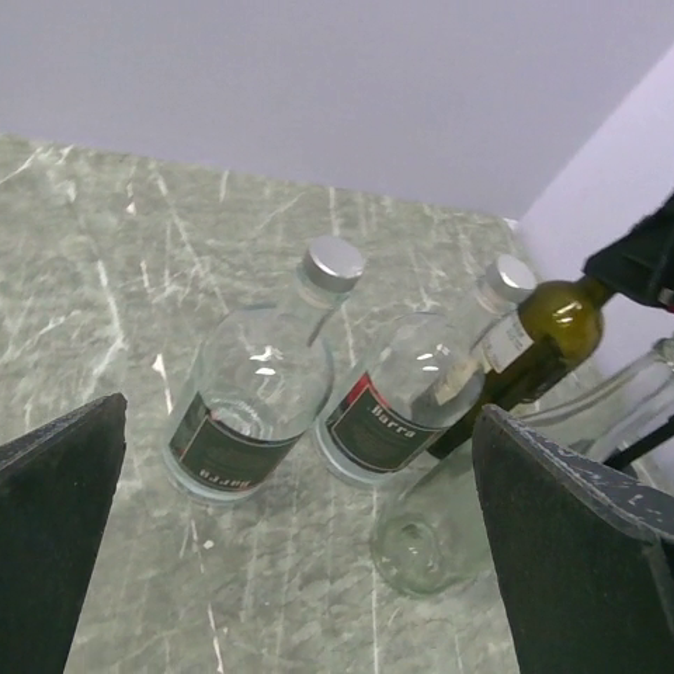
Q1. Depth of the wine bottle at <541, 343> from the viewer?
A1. Approx. 0.480m

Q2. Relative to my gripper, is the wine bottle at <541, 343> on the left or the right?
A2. Right

